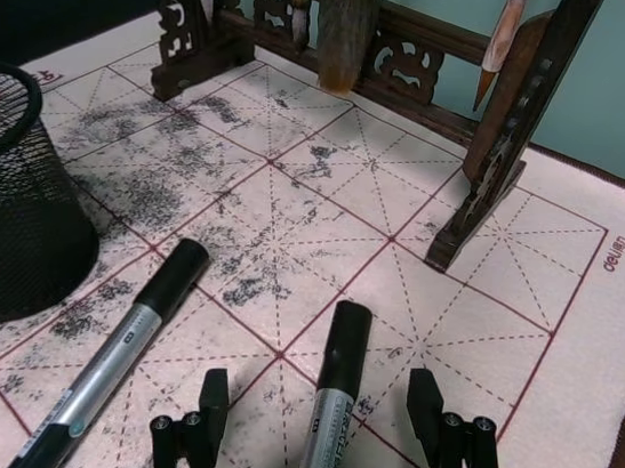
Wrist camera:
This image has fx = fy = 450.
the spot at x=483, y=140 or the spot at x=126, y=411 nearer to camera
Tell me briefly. The spot at x=126, y=411, by the look of it.
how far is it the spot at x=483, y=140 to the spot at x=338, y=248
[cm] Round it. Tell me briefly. Roughly 10 centimeters.
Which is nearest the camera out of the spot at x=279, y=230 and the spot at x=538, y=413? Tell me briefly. The spot at x=538, y=413 is closer to the camera.
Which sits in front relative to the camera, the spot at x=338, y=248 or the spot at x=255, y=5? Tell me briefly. It looks like the spot at x=338, y=248 is nearer.
